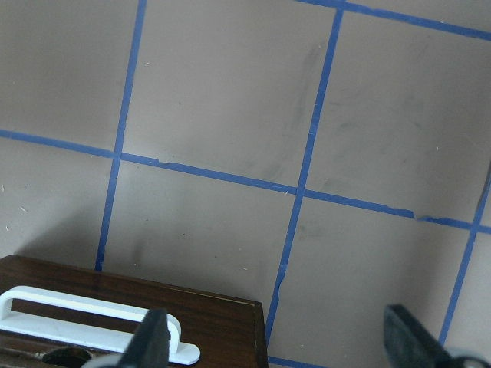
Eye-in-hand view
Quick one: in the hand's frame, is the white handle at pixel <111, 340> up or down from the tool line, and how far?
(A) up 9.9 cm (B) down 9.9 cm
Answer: B
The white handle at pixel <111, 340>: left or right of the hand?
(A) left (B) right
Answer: A
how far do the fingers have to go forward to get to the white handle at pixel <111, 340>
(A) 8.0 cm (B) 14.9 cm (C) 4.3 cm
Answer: B
